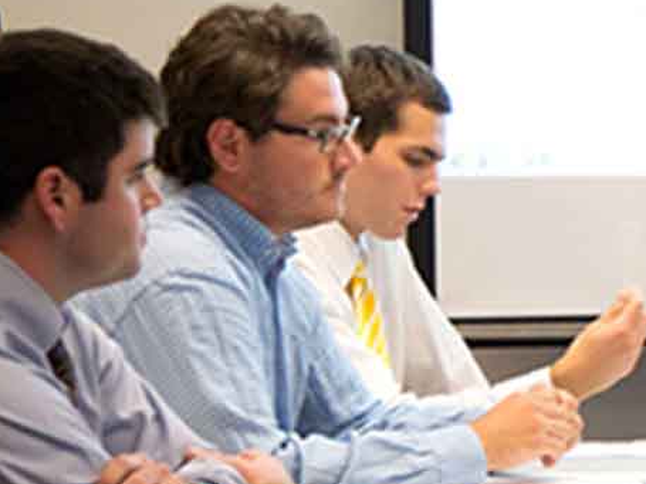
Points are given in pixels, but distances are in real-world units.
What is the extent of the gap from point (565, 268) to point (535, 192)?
0.22m

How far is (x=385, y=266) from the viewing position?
6.11 meters

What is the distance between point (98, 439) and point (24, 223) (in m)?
0.42

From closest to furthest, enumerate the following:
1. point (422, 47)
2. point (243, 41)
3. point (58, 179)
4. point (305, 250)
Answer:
point (58, 179), point (243, 41), point (305, 250), point (422, 47)

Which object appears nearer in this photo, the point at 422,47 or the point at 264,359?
the point at 264,359

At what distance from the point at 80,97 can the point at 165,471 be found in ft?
1.18

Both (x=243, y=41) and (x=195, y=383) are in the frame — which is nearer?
(x=195, y=383)

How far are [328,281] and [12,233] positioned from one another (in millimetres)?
2716

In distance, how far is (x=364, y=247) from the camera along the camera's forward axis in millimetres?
5896

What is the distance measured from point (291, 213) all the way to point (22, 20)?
381 cm

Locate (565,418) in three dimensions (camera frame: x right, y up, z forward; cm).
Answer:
(35, -26, 434)

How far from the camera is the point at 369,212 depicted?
228 inches

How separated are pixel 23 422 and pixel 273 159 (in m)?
1.90

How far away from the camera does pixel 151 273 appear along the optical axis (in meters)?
3.95

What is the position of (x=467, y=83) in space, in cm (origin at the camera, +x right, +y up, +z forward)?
(38, 42, 788)

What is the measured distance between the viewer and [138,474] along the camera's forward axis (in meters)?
2.68

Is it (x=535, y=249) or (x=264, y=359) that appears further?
(x=535, y=249)

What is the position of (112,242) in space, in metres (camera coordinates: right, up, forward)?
(-0.20, 0.00, 2.81)

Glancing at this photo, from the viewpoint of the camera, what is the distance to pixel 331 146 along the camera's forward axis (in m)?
4.51

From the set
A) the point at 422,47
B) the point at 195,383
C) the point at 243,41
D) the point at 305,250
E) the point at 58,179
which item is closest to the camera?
the point at 58,179

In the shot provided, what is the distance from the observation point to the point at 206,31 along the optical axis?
4.52 metres

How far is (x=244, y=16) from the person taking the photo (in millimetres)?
4540

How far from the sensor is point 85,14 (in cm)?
804
